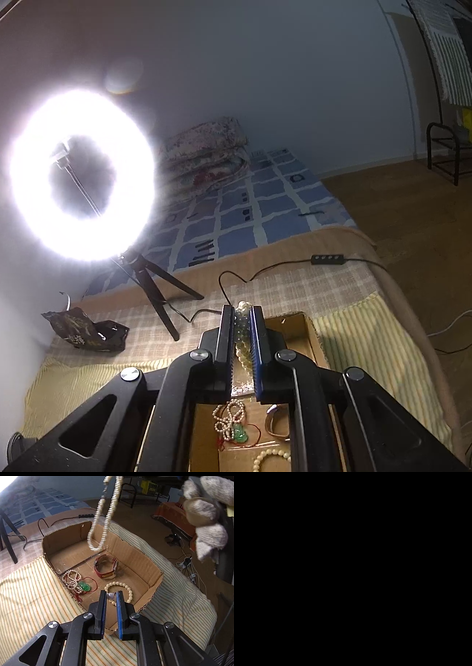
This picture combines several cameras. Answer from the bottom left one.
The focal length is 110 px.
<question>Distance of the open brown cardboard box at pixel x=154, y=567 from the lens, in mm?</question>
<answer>~243 mm</answer>
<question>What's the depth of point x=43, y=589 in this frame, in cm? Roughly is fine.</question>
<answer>~21 cm</answer>
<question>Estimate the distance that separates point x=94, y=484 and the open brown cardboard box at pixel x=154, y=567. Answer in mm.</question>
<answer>~1856 mm</answer>
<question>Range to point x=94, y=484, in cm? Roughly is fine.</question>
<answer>~139 cm</answer>
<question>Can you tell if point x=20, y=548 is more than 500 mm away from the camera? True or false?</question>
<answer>False</answer>
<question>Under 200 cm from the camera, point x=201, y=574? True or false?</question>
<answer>True</answer>
